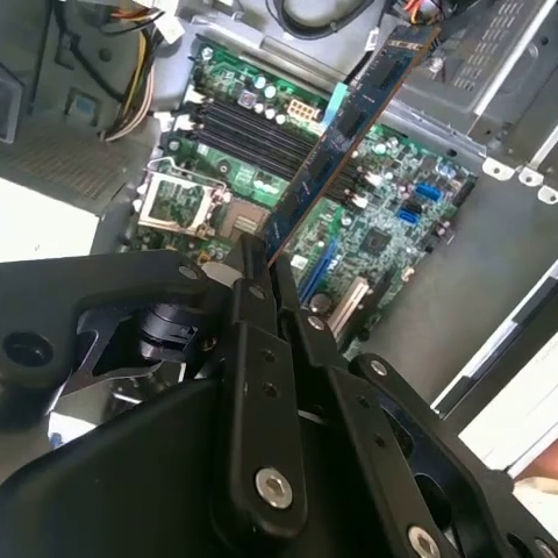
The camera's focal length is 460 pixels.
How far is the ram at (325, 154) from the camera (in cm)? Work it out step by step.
True size ≈ 8.1 cm
Edges: (264, 238), (421, 25)
Size in pixels = √((421 - 264)² + (238 - 25)²) = 265 px
Distance = focal length × true size / size in pixels = 460 × 8.1 / 265 = 14.1 cm
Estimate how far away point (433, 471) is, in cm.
9.4
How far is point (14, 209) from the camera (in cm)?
24.3
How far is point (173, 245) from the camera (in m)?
0.408
